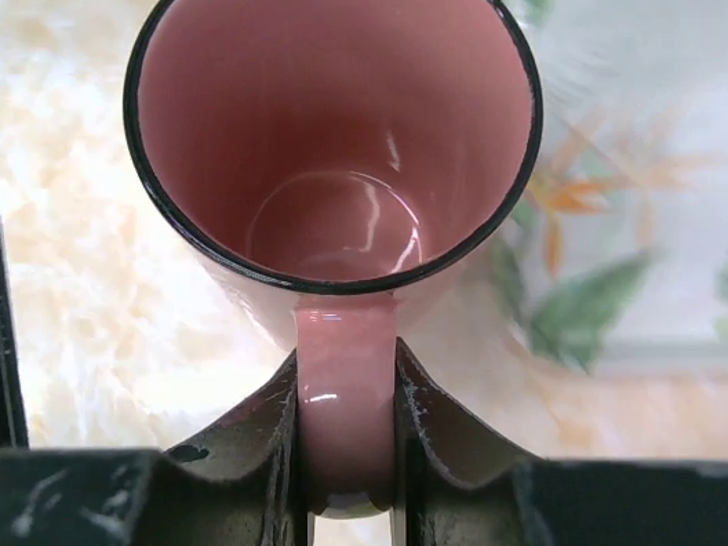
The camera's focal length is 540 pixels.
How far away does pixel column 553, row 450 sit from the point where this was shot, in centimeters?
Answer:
Somewhere near 26.3 cm.
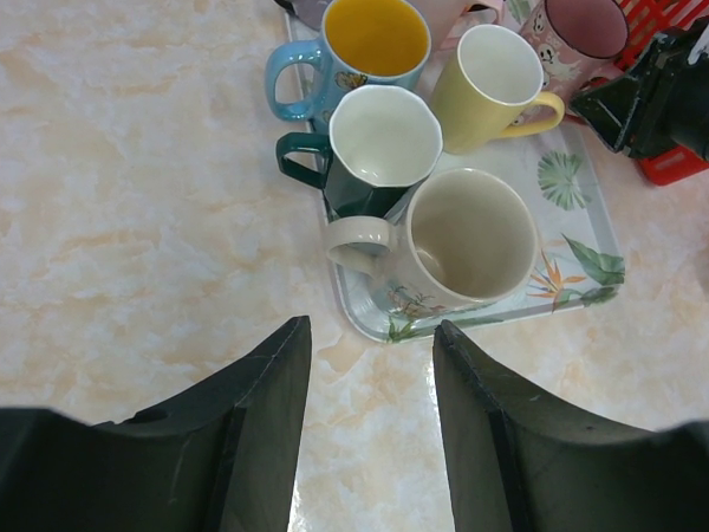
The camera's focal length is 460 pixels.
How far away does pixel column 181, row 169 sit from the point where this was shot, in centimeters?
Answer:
Somewhere near 41.3 cm.
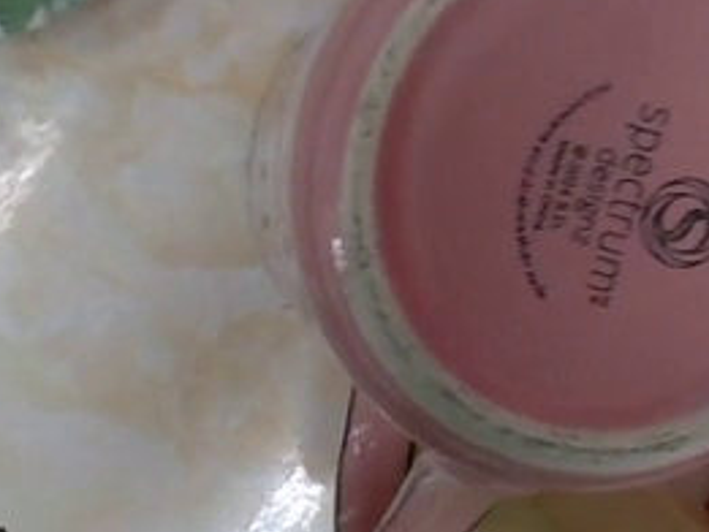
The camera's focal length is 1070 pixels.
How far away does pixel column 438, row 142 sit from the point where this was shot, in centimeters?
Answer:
Somewhere near 14.1 cm.
